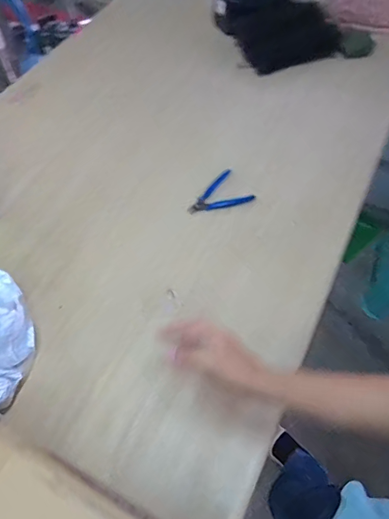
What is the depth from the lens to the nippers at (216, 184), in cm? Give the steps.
Edges: (189, 211), (232, 171)
Physical size across the view ≈ 11.0 cm
Apparent size = sqrt((232 - 189)^2 + (211 - 171)^2) = 59 px
Focal length ≈ 410 px
Depth = focal length * physical size / apparent size = 410 * 11.0 / 59 = 76.4 cm
